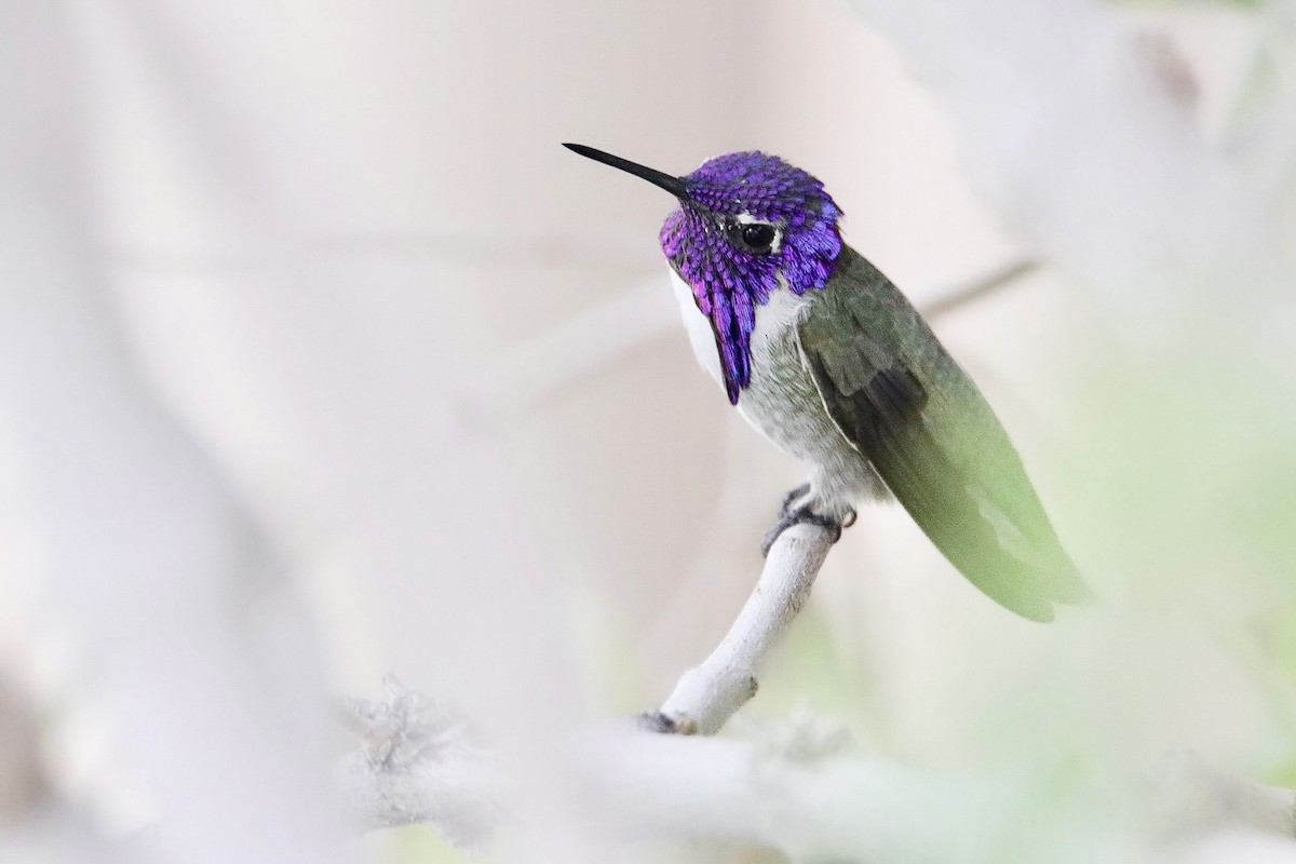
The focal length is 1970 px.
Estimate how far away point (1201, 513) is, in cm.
15.1
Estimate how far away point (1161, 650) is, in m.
0.156
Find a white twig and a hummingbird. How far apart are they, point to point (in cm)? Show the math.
White twig: pixel (750, 635), depth: about 21.7 cm
Hummingbird: pixel (848, 377), depth: about 25.4 cm
Gap in the image plane: about 3.3 cm
Depth gap = 25.4 - 21.7 = 3.7 cm
Straight-line distance = sqrt(gap in the image plane^2 + depth gap^2) = sqrt(3.3^2 + 3.7^2) = 5.0 cm
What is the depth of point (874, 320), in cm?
25.9
